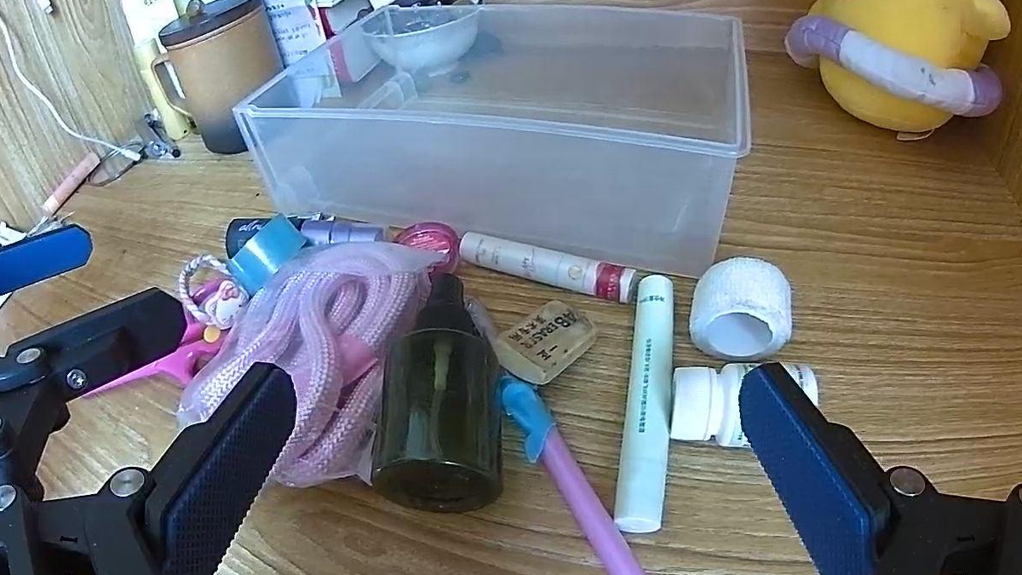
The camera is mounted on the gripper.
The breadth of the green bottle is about thirty-six millimetres.
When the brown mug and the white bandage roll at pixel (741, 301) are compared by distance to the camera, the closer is the white bandage roll.
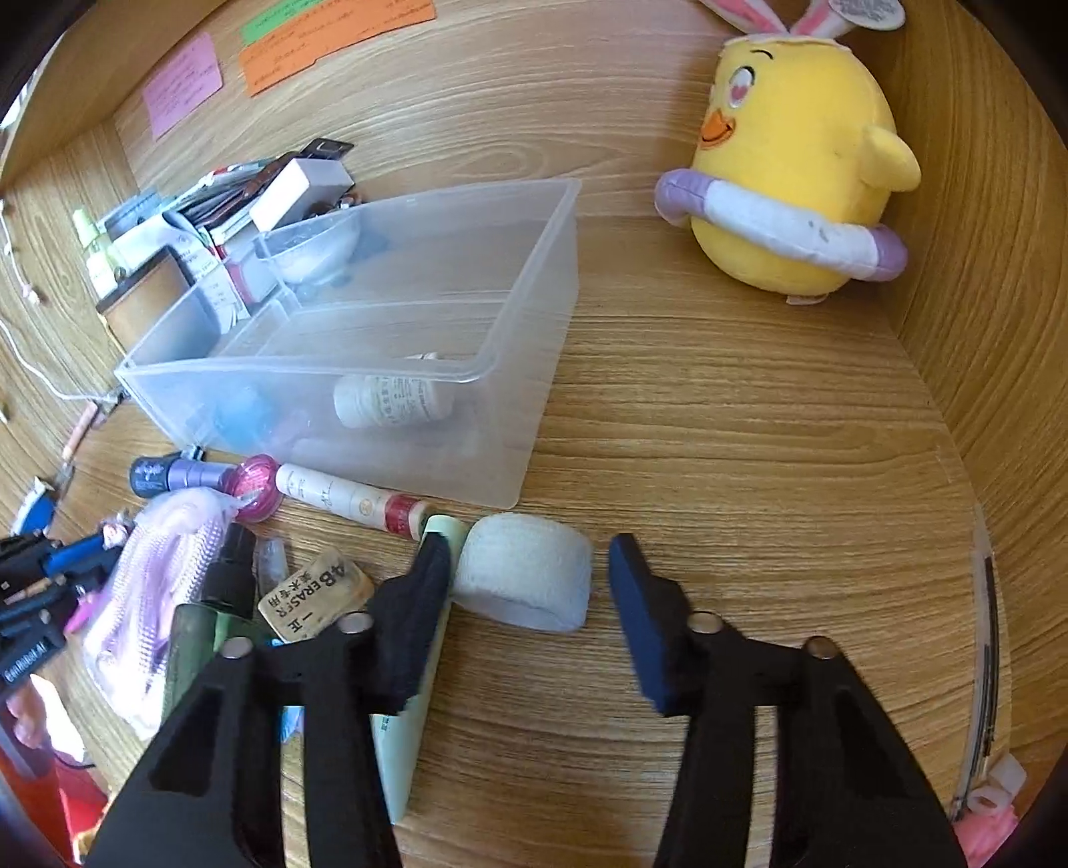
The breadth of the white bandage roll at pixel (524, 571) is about thirty-six millimetres.
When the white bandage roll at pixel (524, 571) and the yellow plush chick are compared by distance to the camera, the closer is the white bandage roll.
